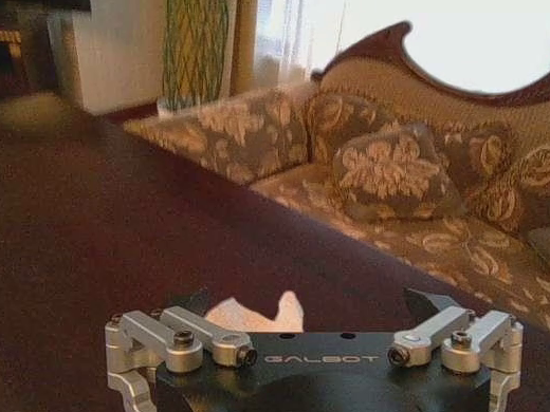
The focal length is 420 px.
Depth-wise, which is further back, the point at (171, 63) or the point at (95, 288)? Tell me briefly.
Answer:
Probably the point at (171, 63).
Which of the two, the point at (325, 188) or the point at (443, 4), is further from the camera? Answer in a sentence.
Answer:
The farther one is the point at (443, 4).
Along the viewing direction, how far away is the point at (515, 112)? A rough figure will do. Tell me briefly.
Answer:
About 1.3 m.
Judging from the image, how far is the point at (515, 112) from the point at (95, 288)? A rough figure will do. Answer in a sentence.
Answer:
I'd say 1.4 m.
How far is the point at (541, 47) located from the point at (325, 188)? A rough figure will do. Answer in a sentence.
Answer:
That's roughly 1.2 m.
